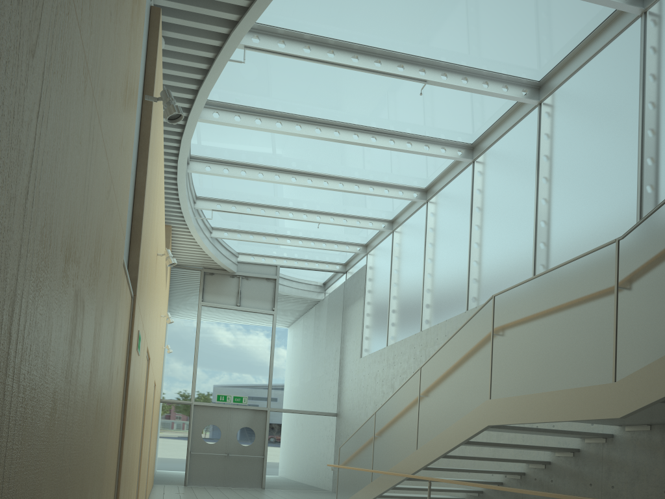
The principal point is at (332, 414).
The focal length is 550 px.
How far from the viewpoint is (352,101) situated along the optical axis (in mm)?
7784

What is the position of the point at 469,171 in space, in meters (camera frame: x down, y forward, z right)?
(-4.04, 9.18, 2.28)

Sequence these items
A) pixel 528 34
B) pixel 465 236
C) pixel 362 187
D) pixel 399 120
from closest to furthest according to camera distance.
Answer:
pixel 528 34, pixel 399 120, pixel 465 236, pixel 362 187

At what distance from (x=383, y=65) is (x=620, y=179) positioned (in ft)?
10.4

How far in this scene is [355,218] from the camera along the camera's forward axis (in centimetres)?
1210

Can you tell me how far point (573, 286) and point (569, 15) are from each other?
160 inches

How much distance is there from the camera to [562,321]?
4307mm

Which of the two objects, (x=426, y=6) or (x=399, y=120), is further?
(x=399, y=120)

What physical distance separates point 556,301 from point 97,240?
3.63 metres

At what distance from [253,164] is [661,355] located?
323 inches

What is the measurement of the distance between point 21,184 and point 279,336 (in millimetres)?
14139

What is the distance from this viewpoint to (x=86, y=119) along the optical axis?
1.51m

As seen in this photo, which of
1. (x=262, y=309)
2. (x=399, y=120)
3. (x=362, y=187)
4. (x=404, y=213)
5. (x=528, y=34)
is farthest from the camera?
(x=262, y=309)

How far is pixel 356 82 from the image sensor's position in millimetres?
7342

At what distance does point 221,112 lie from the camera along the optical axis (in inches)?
312

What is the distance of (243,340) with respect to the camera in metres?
14.7

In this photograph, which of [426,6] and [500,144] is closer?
[426,6]

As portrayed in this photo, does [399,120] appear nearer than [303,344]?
Yes

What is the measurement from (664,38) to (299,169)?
5893mm

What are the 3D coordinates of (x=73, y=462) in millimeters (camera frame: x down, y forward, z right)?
(152, 1740, -818)

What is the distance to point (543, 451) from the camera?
21.7 ft

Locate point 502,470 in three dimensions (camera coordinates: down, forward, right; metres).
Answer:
(0.76, 7.58, 2.33)

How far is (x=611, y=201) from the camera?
6.06 meters
